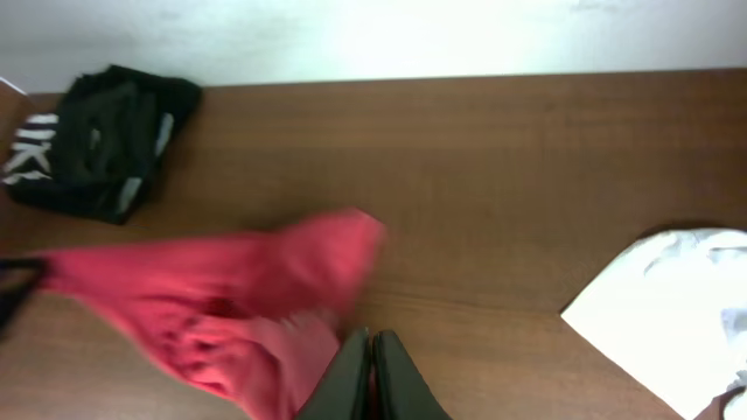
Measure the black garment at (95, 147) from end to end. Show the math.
True size ≈ 30.9 cm
Edge pixels: (59, 211), (138, 71)
Apparent size = √((138 − 59)² + (211 − 71)²) = 161 px
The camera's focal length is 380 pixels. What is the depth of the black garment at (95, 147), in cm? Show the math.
Depth = focal length × true size / apparent size = 380 × 30.9 / 161 = 72.9 cm
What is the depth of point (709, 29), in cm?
55.2
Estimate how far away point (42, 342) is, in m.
0.629
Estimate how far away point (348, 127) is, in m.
0.692
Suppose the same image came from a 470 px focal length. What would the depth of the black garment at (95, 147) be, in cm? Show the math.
Depth = focal length × true size / apparent size = 470 × 30.9 / 161 = 90.2 cm
